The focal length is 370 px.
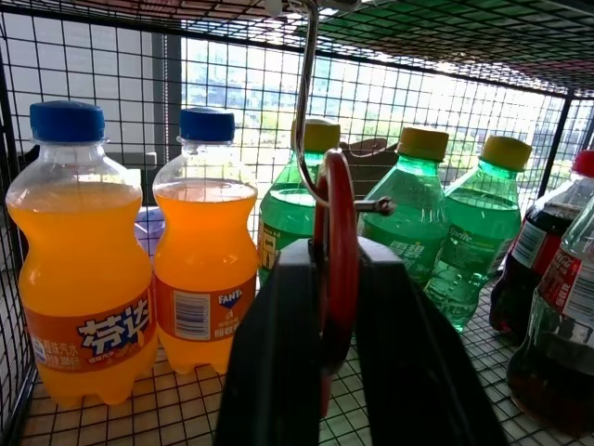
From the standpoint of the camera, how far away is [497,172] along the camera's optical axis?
0.27m

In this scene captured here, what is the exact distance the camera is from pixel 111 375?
0.659ft

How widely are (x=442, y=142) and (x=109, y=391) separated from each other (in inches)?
10.29

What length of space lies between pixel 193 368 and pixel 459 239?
213 mm

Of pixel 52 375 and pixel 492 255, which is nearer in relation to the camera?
pixel 52 375

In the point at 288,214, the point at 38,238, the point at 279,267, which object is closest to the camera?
the point at 279,267

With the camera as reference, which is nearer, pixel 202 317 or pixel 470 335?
pixel 202 317

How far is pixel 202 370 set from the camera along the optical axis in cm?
24.7

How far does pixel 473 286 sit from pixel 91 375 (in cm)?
27.6

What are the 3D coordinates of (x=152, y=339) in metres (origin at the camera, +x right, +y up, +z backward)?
(-0.087, -0.071, -0.220)

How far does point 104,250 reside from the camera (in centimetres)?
18.3

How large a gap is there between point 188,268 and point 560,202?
287 mm

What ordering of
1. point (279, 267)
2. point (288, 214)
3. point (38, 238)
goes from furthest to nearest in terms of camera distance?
1. point (288, 214)
2. point (38, 238)
3. point (279, 267)

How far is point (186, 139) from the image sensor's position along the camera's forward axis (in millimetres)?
209

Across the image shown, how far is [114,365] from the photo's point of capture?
20.0 centimetres

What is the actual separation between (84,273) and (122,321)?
0.109 ft

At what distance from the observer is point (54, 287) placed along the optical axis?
7.17 inches

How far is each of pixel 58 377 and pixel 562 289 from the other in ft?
1.00

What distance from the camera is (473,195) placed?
0.28 meters

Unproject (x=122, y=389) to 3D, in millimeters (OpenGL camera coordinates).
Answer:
(-101, -97, -209)

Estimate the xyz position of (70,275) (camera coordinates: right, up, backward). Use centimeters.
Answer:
(-11.4, -2.6, -18.1)

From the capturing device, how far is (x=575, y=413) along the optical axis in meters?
0.24

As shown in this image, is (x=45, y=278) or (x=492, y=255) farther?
(x=492, y=255)
